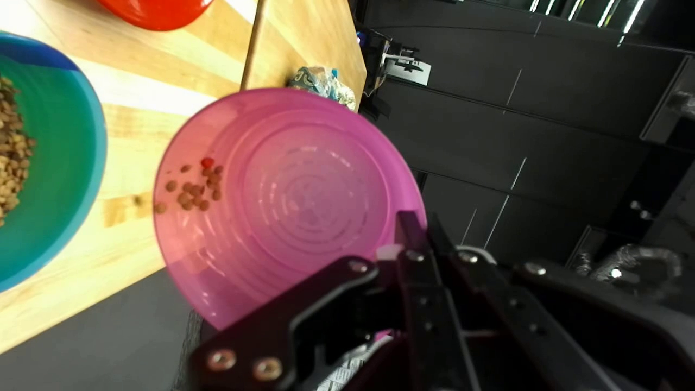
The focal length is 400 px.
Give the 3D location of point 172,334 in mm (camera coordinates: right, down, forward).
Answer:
(-230, 183, 523)

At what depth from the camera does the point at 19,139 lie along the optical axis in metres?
0.208

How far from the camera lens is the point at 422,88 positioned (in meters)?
5.231

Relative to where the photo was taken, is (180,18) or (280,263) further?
(180,18)

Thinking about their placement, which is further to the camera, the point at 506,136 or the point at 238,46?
the point at 506,136

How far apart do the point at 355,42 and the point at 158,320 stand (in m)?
1.126

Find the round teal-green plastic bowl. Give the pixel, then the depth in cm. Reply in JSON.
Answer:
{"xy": [65, 136], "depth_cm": 22.0}

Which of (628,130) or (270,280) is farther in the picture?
(628,130)

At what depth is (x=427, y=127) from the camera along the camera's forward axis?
17.614 feet

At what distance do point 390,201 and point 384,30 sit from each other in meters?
5.358

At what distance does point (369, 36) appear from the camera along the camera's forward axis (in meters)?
5.042

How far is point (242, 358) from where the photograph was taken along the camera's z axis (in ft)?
0.273

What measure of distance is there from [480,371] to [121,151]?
329 millimetres

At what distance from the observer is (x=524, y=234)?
5.572 metres

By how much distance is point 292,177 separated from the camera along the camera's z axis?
18.3 centimetres

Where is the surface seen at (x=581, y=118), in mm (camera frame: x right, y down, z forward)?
(2898, -957, 4949)

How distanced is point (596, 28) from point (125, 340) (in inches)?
221.89

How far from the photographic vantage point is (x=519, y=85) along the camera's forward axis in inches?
195.20
